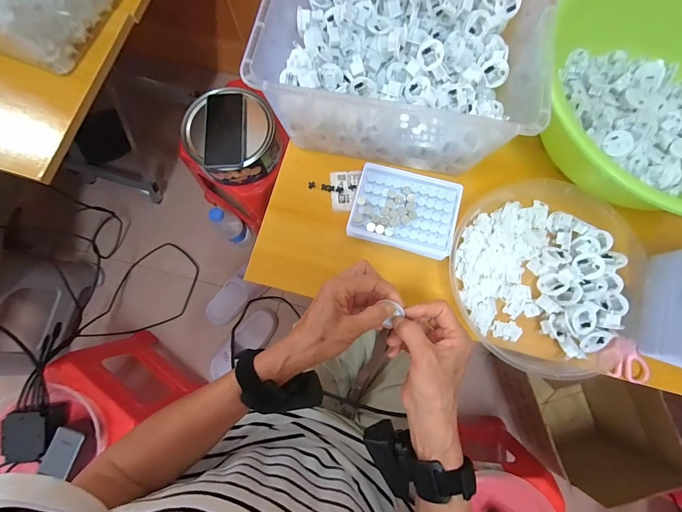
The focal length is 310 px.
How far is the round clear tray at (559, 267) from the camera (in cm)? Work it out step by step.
Edges: (547, 178), (547, 378)
Real span: about 25.0 cm
Span in the image = 378 - 178 = 200 px
Depth = focal length * real span / span in the image = 310 * 25.0 / 200 = 38.8 cm
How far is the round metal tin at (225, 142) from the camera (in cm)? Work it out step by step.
Edges: (181, 139), (281, 140)
Real span: about 20.8 cm
Span in the image = sqrt((281 - 181)^2 + (140 - 139)^2) = 100 px
Depth = focal length * real span / span in the image = 310 * 20.8 / 100 = 64.5 cm
